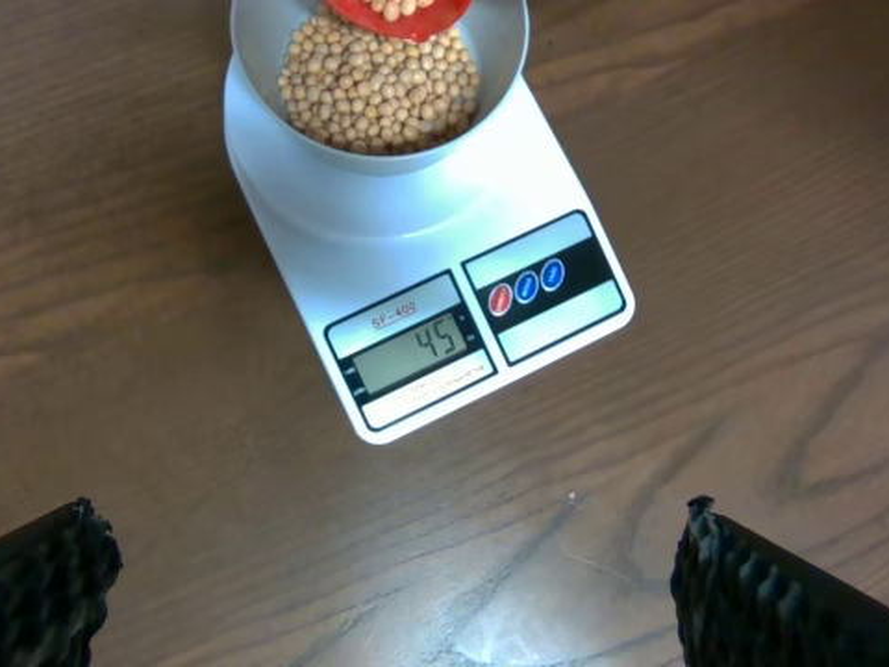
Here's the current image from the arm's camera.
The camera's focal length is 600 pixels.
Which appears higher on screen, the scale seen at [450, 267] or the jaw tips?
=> The scale seen at [450, 267]
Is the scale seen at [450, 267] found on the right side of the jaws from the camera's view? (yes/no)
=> Yes
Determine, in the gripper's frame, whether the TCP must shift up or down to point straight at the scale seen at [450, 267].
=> Down
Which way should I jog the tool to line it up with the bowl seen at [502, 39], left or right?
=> Right
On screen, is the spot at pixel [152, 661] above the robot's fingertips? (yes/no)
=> No
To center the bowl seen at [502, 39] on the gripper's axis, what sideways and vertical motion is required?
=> 4.5 centimetres to the right; 7.3 centimetres up
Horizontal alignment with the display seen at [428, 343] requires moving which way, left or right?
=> Right
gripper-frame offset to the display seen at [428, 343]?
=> 1.4 centimetres to the right; 5.8 centimetres down; 18.5 centimetres forward
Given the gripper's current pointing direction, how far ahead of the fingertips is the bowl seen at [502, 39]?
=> 21.8 centimetres
